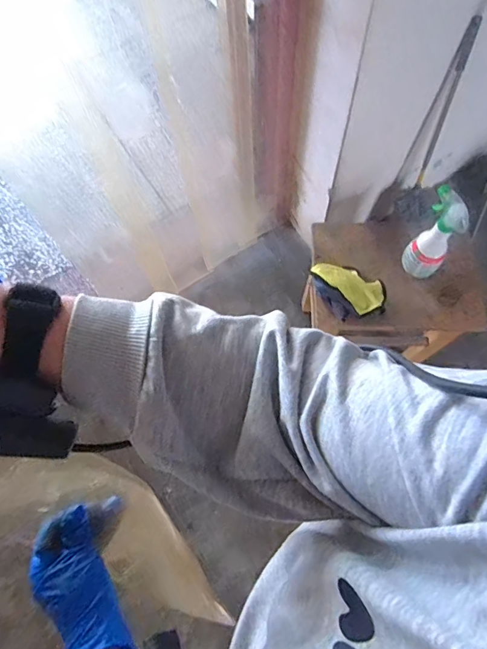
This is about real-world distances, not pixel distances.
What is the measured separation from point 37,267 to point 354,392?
1.455 m

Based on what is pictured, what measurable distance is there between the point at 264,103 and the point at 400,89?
0.322 m

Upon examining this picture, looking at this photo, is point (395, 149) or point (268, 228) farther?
point (268, 228)

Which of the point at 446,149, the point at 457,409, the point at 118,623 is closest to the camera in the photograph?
the point at 457,409

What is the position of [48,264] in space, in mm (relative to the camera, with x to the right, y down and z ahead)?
(-654, -199, 1465)

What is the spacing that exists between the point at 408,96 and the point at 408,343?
600 millimetres

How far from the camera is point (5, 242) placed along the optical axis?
4.856 ft

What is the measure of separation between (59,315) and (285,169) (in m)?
1.153

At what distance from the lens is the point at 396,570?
207 mm

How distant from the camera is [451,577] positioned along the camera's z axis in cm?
17.7

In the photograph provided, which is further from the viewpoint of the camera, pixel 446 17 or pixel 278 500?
pixel 446 17

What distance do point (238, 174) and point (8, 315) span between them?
3.272 feet

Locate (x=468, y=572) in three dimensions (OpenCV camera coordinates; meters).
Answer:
(0.087, 0.096, 0.170)

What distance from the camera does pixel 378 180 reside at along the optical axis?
1231 mm

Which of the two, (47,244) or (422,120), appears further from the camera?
(47,244)

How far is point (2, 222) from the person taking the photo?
4.911 feet

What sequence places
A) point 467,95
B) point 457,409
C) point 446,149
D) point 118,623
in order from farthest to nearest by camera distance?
point 446,149 > point 467,95 > point 118,623 > point 457,409

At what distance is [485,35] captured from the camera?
1.098m

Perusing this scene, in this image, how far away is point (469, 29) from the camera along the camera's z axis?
0.929 m

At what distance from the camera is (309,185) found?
124.0cm

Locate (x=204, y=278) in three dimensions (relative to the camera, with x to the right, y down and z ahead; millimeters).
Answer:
(-124, -145, 1392)

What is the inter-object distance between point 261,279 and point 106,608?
3.735 ft

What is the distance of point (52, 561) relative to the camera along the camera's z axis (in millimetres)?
390
